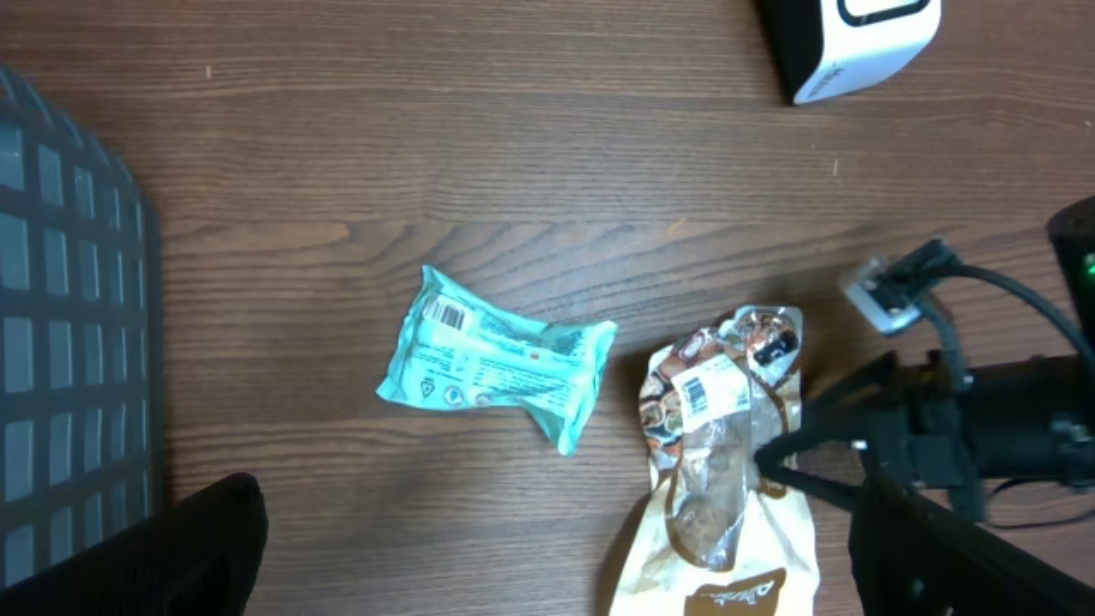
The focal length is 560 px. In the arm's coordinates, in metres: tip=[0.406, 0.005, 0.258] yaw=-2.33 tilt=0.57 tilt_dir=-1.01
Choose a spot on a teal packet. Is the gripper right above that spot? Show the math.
Teal packet: pixel (481, 358)
Where the gripper would land: (483, 405)
Offset right in the picture ≈ -0.003 m
Offset up in the picture ≈ 0.028 m
Picture right, in the arm's axes = (cos(yaw), sin(yaw)) = (cos(-2.33), sin(-2.33)) = (-0.688, -0.725)
Picture up, in the arm's axes = (-sin(yaw), cos(yaw)) = (0.725, -0.688)
Move = offset right * picture right + offset up * picture up = -0.003 * (-0.688, -0.725) + 0.028 * (0.725, -0.688) = (0.022, -0.017) m
Goal = tip + move = (0.406, 0.005) + (0.022, -0.017) = (0.428, -0.012) m
Distance to move = sqrt(0.022^2 + (-0.017)^2) = 0.028 m
Lined up (within 0.02 m)? 0.028 >= 0.02, so no
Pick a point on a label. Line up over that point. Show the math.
Label: pixel (712, 384)
Where the gripper would land: (483, 405)
Offset right in the picture ≈ 0.137 m
Offset up in the picture ≈ 0.014 m
Picture right, in the arm's axes = (cos(yaw), sin(yaw)) = (cos(-2.33), sin(-2.33)) = (-0.688, -0.725)
Picture up, in the arm's axes = (-sin(yaw), cos(yaw)) = (0.725, -0.688)
Move = offset right * picture right + offset up * picture up = 0.137 * (-0.688, -0.725) + 0.014 * (0.725, -0.688) = (-0.084, -0.109) m
Goal = tip + move = (0.406, 0.005) + (-0.084, -0.109) = (0.322, -0.104) m
Distance to move = sqrt((-0.084)^2 + (-0.109)^2) = 0.138 m
Lined up to begin with (within 0.02 m)? 0.138 >= 0.02, so no
